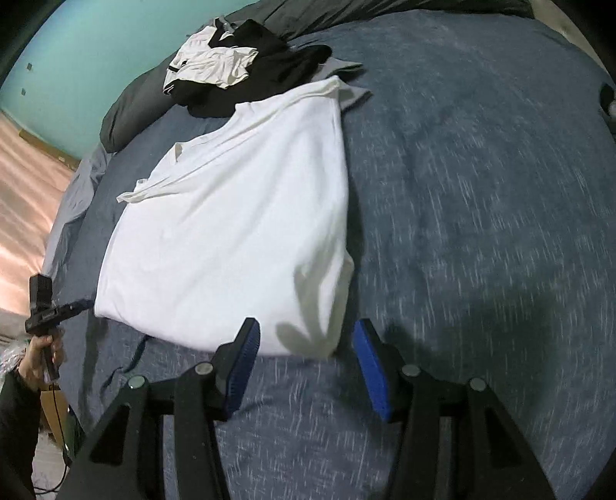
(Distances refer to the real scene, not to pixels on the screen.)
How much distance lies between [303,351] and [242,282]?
77 millimetres

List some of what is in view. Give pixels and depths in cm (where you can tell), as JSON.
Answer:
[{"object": "turquoise wall", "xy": [96, 58]}, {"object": "T-shirt", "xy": [231, 231], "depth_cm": 21.8}]

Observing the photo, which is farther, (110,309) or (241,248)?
(110,309)

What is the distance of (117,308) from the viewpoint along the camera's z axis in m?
0.27

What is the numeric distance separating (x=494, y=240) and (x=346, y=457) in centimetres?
17.9

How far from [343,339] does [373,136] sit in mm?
183

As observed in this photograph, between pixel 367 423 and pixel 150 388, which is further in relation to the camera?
pixel 367 423

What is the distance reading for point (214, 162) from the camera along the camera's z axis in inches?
11.21

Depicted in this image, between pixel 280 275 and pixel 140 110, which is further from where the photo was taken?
pixel 140 110

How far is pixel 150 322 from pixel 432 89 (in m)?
0.43

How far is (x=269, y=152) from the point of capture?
23.2 cm

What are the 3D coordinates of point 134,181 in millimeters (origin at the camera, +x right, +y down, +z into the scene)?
(-459, -220, 477)

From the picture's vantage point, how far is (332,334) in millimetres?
152

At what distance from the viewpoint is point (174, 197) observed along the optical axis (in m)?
0.30

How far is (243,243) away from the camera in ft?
0.67

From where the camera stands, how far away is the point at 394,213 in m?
0.17

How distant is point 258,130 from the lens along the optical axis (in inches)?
10.15

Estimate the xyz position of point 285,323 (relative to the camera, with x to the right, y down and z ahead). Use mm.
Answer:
(-16, 39, 157)
